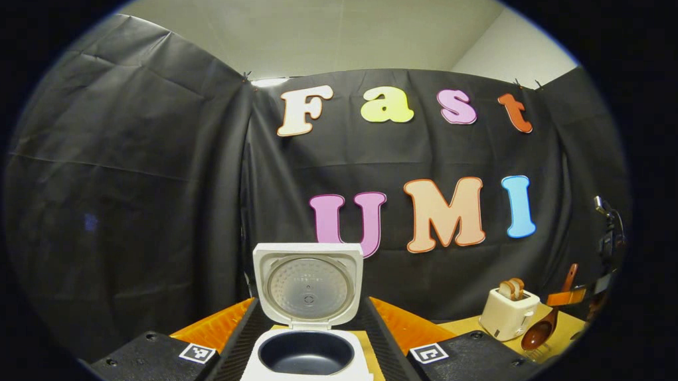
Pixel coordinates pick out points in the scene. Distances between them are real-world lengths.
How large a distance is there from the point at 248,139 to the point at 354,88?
24.67 inches

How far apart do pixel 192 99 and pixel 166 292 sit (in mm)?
808

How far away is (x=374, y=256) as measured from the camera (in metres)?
0.76

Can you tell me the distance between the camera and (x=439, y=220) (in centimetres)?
73.4

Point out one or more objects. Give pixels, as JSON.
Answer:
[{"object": "white rice cooker", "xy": [307, 370]}, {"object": "spoon", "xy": [543, 326]}, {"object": "toaster", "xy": [510, 310]}]

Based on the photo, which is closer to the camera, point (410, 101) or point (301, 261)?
point (301, 261)

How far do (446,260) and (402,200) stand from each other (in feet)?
1.06

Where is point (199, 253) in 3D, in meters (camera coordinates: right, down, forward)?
(-0.510, 0.258, 0.627)

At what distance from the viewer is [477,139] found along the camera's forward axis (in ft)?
2.58

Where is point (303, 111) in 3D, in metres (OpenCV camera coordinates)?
(-0.170, -0.467, 1.023)

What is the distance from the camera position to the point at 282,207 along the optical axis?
0.91 metres

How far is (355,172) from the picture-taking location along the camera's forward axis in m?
0.86

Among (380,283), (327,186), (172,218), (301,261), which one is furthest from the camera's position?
(327,186)

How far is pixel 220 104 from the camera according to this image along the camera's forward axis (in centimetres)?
80.5

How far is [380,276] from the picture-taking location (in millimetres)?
737

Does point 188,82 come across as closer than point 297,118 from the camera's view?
Yes

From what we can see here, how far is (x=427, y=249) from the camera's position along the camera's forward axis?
72.0cm

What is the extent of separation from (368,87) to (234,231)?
3.356 feet
